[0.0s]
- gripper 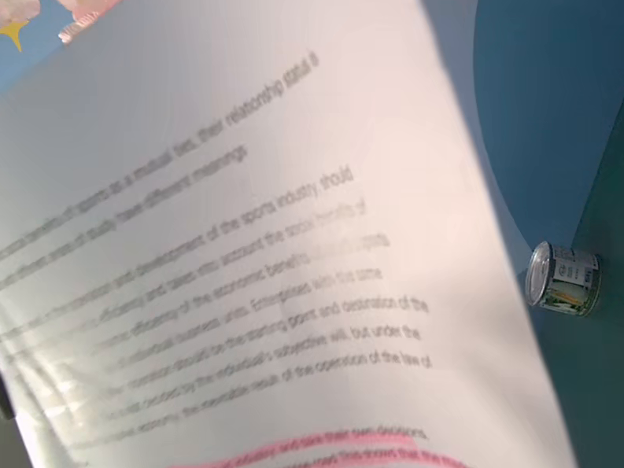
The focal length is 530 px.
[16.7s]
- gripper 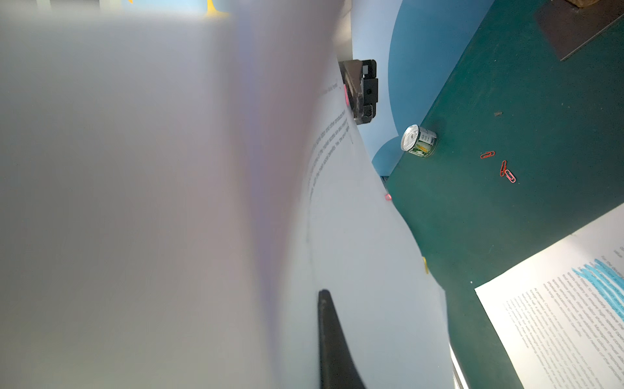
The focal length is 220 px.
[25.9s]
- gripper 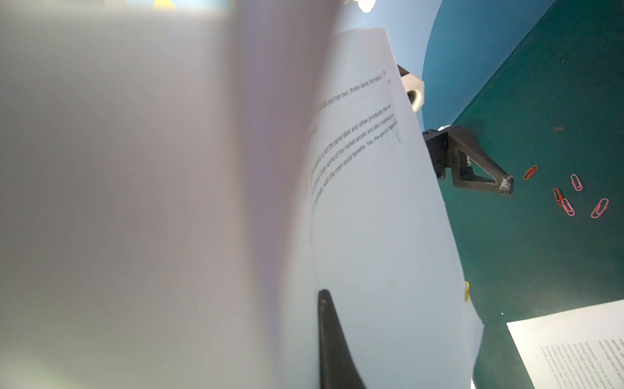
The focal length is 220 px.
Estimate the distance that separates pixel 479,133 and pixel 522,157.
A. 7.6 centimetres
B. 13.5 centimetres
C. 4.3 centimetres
B. 13.5 centimetres
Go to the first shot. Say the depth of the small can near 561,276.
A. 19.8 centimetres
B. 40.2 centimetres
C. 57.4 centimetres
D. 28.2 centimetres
C. 57.4 centimetres
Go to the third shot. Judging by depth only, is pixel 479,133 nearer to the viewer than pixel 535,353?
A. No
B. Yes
A. No
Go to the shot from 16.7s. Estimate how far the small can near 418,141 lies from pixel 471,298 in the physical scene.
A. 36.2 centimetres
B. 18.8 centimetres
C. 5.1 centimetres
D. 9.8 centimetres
A. 36.2 centimetres
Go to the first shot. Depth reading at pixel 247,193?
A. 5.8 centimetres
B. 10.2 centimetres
B. 10.2 centimetres
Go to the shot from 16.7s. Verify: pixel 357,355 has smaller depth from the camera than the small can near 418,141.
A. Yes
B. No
A. Yes
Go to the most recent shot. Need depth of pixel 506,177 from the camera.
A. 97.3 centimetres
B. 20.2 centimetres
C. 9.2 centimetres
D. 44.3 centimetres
B. 20.2 centimetres
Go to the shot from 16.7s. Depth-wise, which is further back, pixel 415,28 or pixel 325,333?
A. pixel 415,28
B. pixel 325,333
A. pixel 415,28
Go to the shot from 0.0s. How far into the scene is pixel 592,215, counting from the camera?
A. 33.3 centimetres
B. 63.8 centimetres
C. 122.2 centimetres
B. 63.8 centimetres
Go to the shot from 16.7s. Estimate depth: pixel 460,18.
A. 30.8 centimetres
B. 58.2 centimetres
B. 58.2 centimetres
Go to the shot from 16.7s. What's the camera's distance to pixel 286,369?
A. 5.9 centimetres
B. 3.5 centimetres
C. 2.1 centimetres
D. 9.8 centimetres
A. 5.9 centimetres
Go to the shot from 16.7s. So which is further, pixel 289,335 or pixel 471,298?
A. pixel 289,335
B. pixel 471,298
B. pixel 471,298
